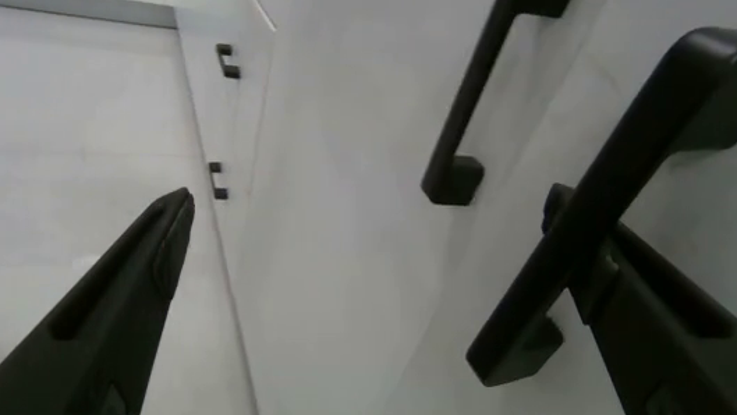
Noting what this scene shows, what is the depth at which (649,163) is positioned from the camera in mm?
88

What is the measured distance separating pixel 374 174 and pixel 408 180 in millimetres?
39

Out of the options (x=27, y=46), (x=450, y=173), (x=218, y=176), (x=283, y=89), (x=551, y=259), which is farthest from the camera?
(x=27, y=46)

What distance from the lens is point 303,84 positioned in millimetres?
379

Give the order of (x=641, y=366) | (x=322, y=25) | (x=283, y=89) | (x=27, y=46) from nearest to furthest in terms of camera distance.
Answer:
1. (x=641, y=366)
2. (x=322, y=25)
3. (x=283, y=89)
4. (x=27, y=46)

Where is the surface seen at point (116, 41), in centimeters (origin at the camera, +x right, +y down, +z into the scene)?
(-92.9, -61.4, 160.0)

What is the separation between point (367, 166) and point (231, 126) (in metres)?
0.49

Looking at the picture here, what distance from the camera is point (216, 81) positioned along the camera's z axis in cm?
83.2

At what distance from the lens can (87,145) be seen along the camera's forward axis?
1.10m

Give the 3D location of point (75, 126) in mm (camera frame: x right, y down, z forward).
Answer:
(-779, -218, 1147)

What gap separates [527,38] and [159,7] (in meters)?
1.94

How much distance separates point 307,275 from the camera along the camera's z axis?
0.37m

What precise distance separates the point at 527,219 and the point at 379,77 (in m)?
0.13

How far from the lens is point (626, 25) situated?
0.12m

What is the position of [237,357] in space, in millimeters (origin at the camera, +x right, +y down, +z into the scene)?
(-222, 252, 745)

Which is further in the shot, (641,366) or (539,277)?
(539,277)

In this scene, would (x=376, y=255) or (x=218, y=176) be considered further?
(x=218, y=176)

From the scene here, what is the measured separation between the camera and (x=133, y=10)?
5.579ft

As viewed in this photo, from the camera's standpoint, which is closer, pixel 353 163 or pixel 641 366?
pixel 641 366

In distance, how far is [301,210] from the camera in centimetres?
38.0

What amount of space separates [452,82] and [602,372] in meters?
0.12

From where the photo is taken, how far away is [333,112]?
0.31m

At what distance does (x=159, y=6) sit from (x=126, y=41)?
214 mm
